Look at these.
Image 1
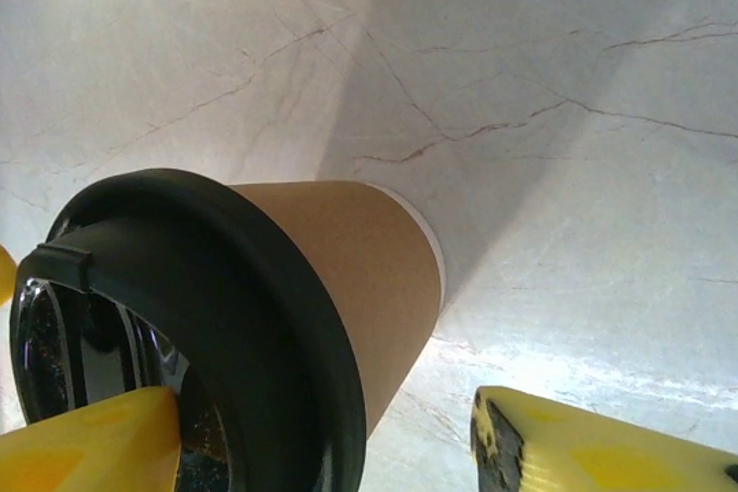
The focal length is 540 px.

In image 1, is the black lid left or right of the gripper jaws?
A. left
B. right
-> A
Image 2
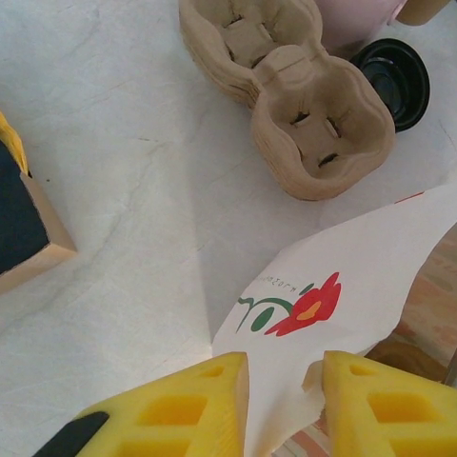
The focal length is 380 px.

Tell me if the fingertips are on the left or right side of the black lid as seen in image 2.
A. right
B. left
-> B
